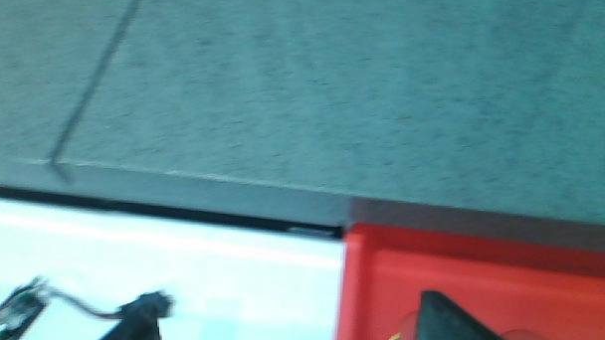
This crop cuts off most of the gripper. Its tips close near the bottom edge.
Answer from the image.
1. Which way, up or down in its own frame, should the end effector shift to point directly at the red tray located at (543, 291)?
down
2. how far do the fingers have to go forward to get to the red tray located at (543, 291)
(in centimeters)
24.4 centimeters
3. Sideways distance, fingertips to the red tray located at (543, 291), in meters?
0.200 meters to the right
